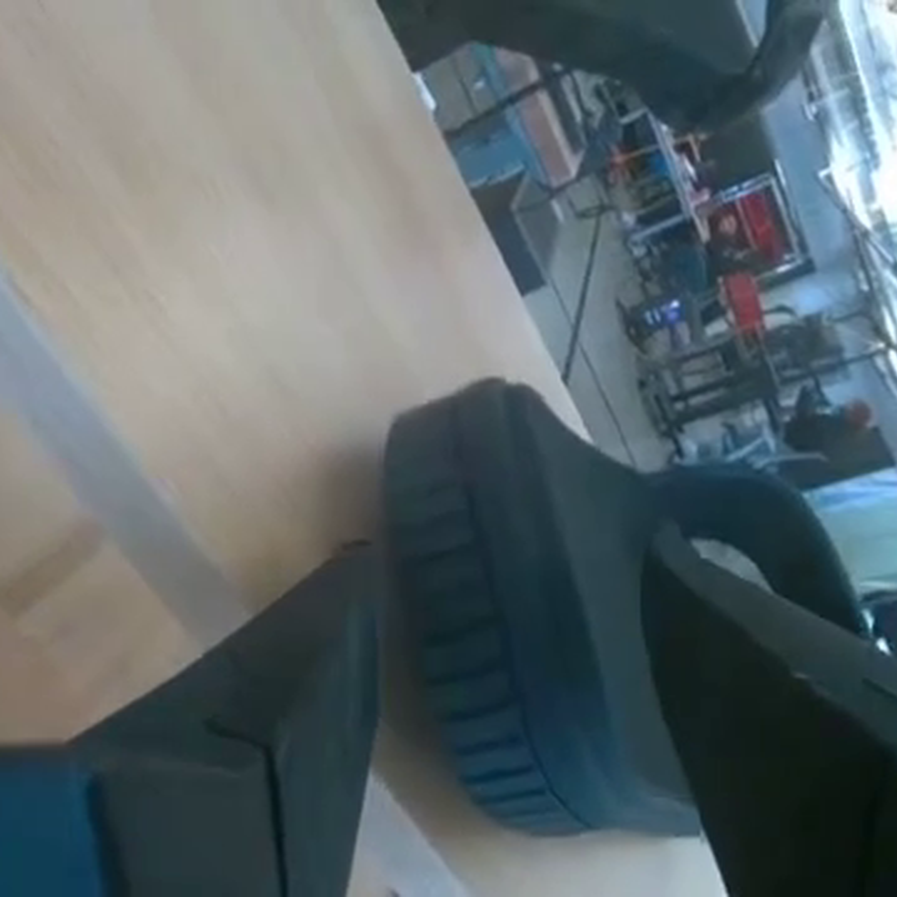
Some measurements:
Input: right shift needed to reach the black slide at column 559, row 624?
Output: yes
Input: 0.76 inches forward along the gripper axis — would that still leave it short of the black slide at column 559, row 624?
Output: no
